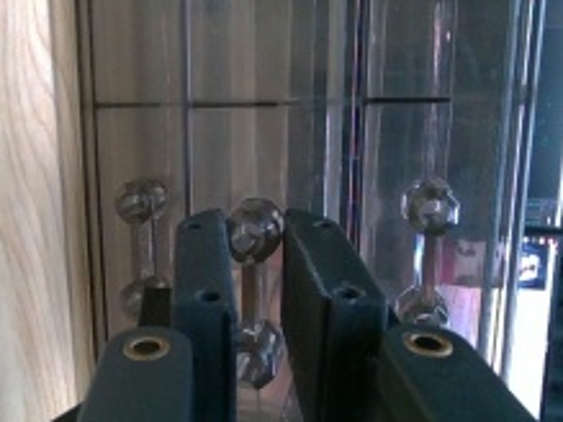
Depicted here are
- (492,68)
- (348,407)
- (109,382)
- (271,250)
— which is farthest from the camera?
(492,68)

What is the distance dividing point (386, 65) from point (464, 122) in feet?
0.068

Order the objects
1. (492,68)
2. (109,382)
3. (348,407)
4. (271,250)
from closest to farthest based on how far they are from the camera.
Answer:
(109,382), (348,407), (271,250), (492,68)

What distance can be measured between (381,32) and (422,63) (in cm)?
1.1

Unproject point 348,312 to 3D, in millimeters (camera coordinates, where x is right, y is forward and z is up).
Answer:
(8, 74, -13)

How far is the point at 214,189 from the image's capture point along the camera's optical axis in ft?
0.444

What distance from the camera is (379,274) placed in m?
0.119

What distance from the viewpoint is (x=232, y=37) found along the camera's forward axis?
130 millimetres

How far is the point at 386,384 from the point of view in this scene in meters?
0.066

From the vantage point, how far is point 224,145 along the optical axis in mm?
134

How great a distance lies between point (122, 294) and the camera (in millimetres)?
135

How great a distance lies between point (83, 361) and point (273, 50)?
91 millimetres

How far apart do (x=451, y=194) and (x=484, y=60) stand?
29 millimetres

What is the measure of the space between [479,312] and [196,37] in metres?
0.086

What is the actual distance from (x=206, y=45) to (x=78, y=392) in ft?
0.303

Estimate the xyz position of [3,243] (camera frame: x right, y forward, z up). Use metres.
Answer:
(-0.058, 0.110, -0.007)

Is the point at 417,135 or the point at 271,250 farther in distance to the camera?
the point at 417,135

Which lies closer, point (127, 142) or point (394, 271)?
point (394, 271)

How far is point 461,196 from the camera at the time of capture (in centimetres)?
13.1

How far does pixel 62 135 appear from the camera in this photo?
13.1 cm

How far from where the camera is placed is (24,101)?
11.5cm

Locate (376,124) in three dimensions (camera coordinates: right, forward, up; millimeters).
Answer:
(21, 129, 19)

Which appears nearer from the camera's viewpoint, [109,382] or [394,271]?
[109,382]
